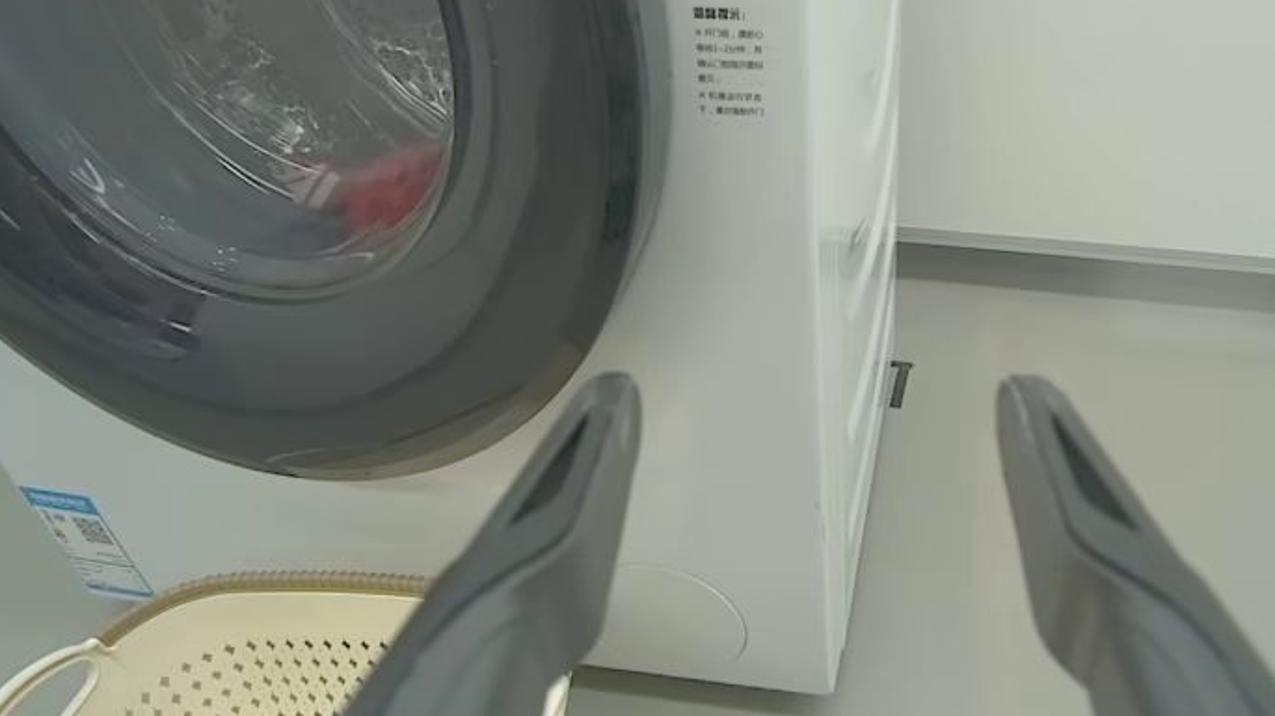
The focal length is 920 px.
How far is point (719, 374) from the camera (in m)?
0.457
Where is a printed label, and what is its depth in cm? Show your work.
Pixel: (728, 38)
Edges: (729, 6), (729, 119)
Size in pixels = 119 - 6 = 113 px
True size ≈ 4.5 cm
Depth = focal length · true size / size in pixels = 920 · 4.5 / 113 = 36.6 cm
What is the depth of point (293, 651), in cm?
55.7
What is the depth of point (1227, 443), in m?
0.844
